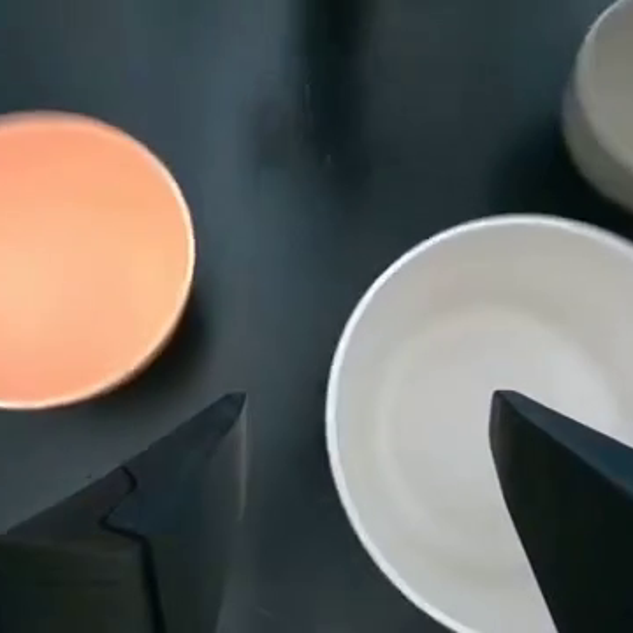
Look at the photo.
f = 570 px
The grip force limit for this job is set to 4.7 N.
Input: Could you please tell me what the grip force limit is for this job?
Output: The grip force limit is 4.7 N.
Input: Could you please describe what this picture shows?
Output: Two dark gripper fingers reach in from the bottom over a dark surface, with a peach-orange bowl on the left, a large white bowl on the right, and part of a pale grey-white bowl or cup at the top right.
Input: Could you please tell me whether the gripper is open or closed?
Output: The gripper is open.
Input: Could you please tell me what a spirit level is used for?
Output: A spirit level is used to check whether a surface is level or upright.
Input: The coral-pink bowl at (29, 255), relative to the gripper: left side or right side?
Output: I'm going with left.
